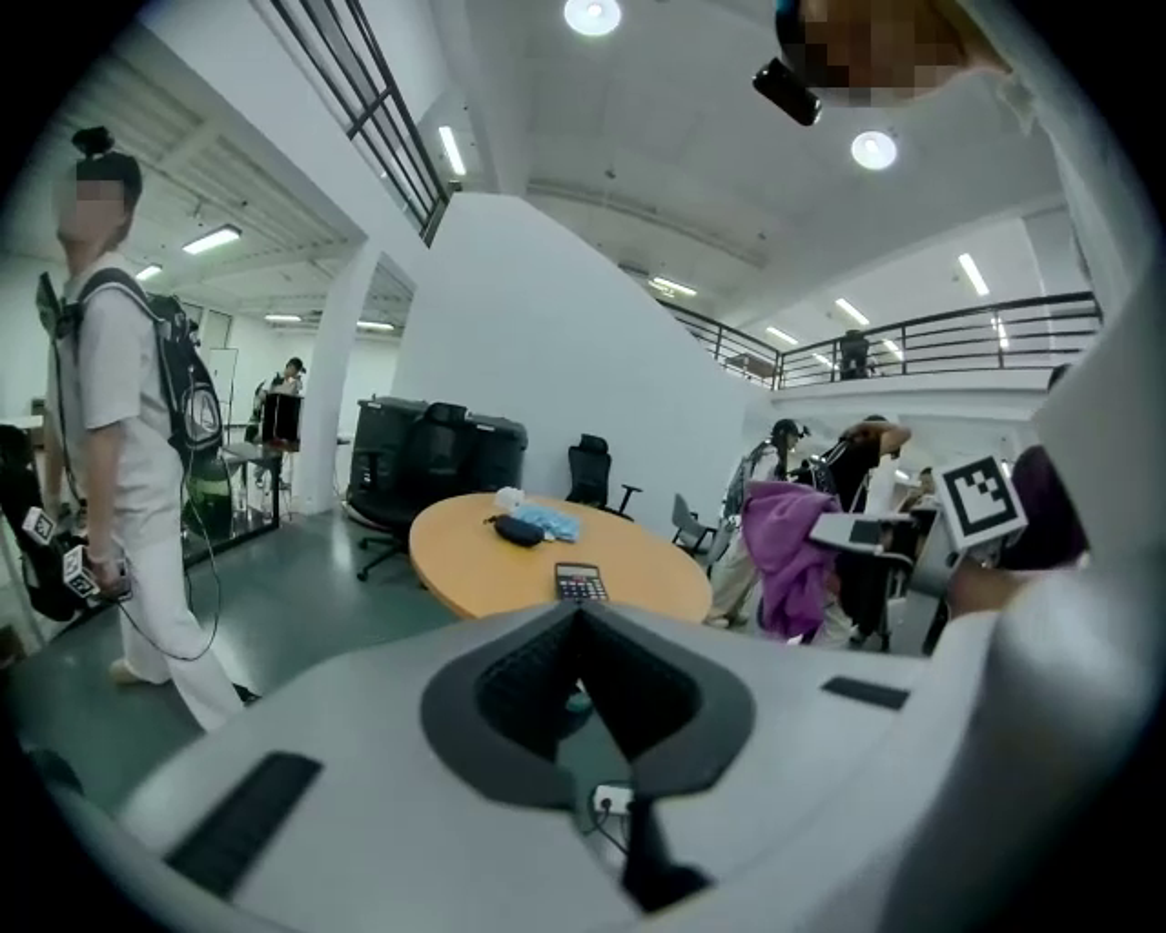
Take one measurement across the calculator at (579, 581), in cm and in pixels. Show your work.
Real size ≈ 11.3 cm
Edges: (554, 581), (602, 581)
Size in pixels = 602 - 554 = 48 px
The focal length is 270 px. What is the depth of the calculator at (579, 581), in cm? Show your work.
Distance = focal length × real size / size in pixels = 270 × 11.3 / 48 = 63.6 cm
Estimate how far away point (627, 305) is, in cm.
267.9
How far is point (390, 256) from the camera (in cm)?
183.5
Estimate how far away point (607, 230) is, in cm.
521.2
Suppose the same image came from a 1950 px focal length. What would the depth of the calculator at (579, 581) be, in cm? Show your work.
Distance = focal length × real size / size in pixels = 1950 × 11.3 / 48 = 459.1 cm
